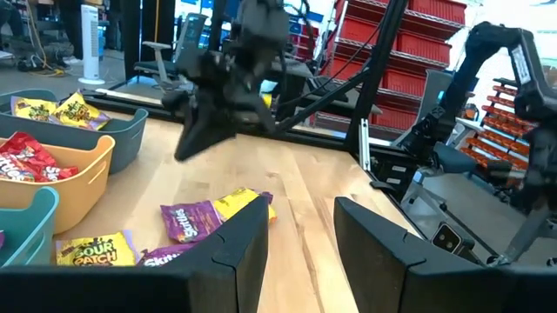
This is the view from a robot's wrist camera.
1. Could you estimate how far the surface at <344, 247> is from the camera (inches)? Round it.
Depth: 4 in.
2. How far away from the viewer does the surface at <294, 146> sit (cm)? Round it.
Its depth is about 78 cm.
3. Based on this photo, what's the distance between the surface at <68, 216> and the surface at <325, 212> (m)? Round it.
Roughly 0.37 m in a straight line.
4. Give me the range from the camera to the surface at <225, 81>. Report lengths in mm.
Close to 359 mm.
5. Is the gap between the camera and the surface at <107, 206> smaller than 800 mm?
yes
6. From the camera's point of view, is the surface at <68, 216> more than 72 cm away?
no
